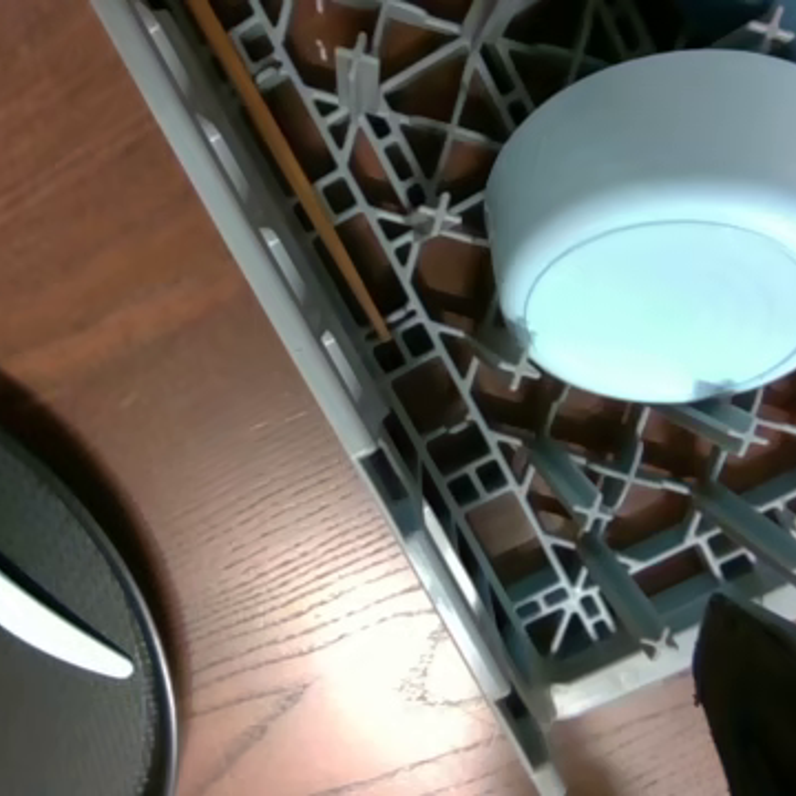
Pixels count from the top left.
Determine whether the white bowl at 684,184 lies to the left or right of the gripper fingers in image coordinates.
Right
Does moving the gripper forward 220 mm result in the fingertips stopping short of the white bowl at 684,184? Yes or no?
No
